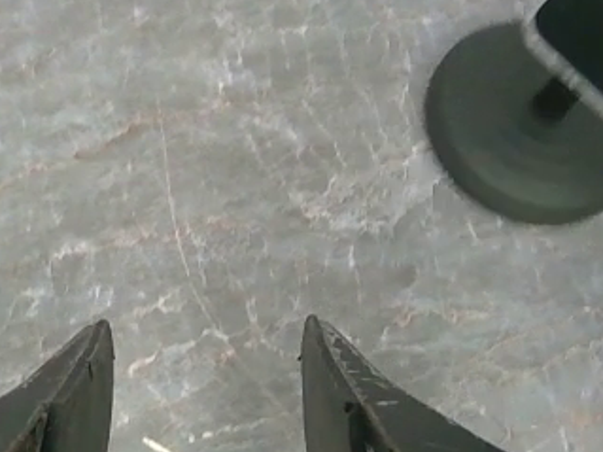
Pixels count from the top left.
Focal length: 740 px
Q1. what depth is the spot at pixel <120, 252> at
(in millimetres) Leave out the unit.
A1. 345

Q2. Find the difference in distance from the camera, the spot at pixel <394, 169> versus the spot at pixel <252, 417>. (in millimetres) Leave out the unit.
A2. 53

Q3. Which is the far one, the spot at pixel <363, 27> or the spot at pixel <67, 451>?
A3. spot at pixel <363, 27>

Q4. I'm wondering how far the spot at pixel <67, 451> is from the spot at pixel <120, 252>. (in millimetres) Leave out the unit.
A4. 256

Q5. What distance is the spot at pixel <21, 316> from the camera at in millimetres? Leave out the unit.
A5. 328

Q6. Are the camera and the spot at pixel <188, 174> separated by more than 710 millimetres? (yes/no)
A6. No

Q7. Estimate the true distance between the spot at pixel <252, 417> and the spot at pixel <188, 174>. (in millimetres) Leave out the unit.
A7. 121

